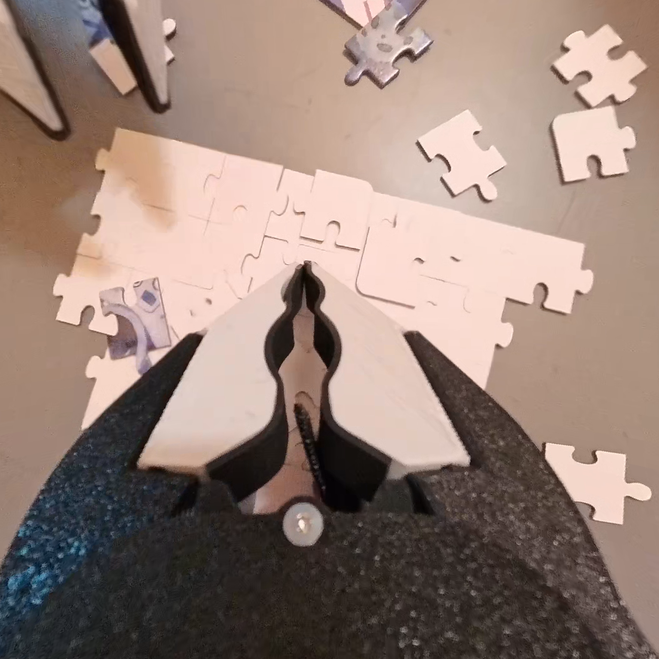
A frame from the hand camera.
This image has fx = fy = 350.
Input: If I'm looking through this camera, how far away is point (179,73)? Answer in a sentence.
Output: In this image, the depth of point (179,73) is roughly 6.0 inches.
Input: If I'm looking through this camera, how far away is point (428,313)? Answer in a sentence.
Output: In this image, the depth of point (428,313) is roughly 6.1 inches.
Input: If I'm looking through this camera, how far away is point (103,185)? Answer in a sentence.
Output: In this image, the depth of point (103,185) is roughly 6.0 inches.
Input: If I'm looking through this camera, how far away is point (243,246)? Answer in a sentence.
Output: In this image, the depth of point (243,246) is roughly 6.0 inches.
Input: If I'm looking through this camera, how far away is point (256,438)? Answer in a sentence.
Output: In this image, the depth of point (256,438) is roughly 2.7 inches.
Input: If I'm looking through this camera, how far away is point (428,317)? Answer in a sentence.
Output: In this image, the depth of point (428,317) is roughly 6.1 inches.
